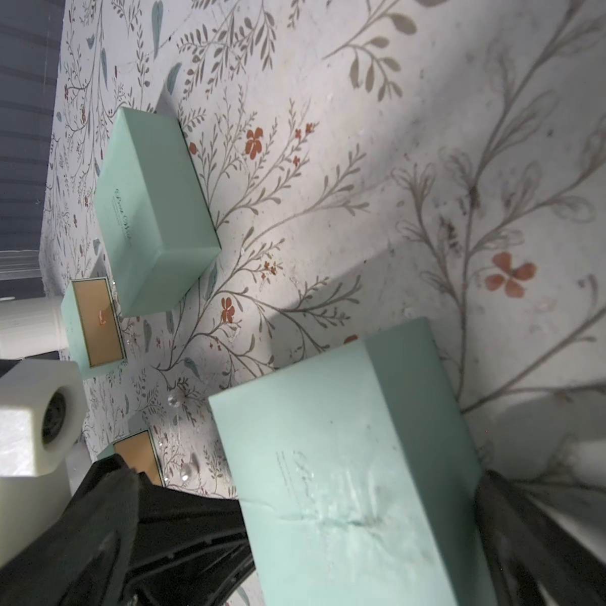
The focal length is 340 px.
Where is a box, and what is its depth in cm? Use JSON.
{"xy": [355, 465], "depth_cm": 9.5}
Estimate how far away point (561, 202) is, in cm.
8.5
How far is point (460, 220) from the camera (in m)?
0.103
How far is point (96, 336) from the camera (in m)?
0.363
